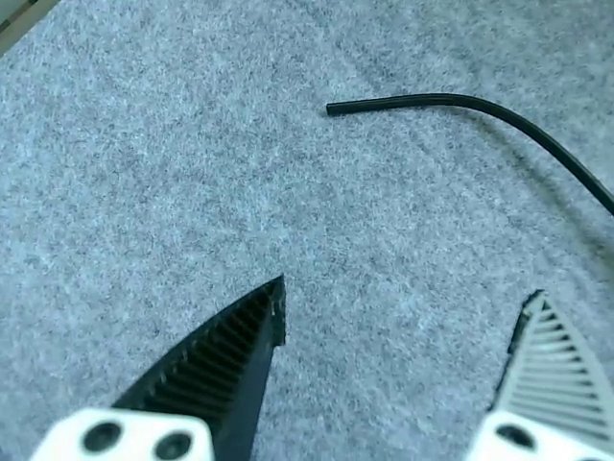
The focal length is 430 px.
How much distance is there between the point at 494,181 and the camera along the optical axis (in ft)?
0.537

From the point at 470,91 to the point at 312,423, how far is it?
0.140 meters

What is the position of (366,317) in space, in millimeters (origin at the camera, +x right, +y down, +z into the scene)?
(23, 33, 163)

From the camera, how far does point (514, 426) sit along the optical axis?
0.073m

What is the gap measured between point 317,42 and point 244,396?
0.471ft

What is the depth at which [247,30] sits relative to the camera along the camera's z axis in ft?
0.605

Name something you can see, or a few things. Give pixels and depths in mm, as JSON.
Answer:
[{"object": "grey desk", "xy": [145, 172], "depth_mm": 182}]

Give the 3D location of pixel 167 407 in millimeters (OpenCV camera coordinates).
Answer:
(-26, 33, 81)

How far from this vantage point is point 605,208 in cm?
15.7

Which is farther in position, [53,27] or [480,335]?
[53,27]

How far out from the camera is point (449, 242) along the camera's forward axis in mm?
163

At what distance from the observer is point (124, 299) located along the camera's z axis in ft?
0.580

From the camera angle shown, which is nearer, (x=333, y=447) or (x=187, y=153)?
(x=333, y=447)

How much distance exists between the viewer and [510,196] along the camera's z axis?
16.2 centimetres

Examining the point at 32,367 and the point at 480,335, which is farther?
the point at 32,367

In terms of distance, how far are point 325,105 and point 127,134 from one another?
86 mm

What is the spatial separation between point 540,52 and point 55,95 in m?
0.203

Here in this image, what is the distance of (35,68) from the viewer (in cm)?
19.5
